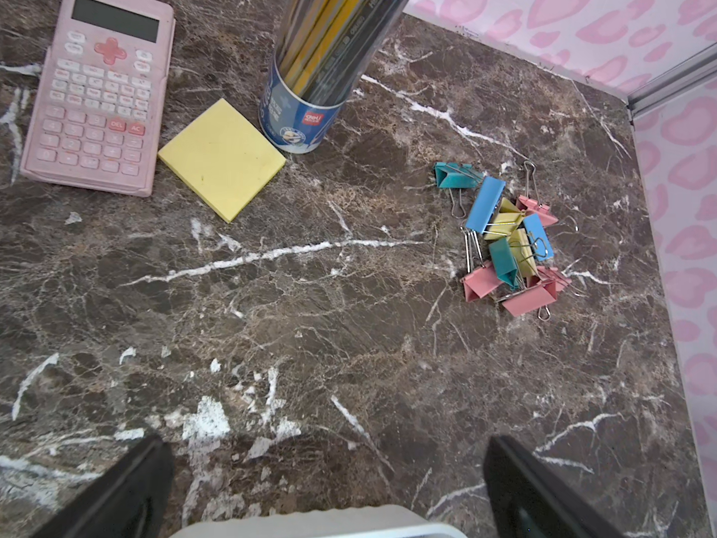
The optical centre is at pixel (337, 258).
1. Taking the point where the gripper's fingers meet when closed as the origin, give the x, y, z location of the blue binder clip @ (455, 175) in cm along the camera axes, x right, y down, z forward.
13.8, -13.8, 27.3
2. State the position of the calculator relative to the fingertips of the gripper as x, y, z values in cm, with the camera axes being x right, y down, z forward.
-17.4, -15.3, 15.8
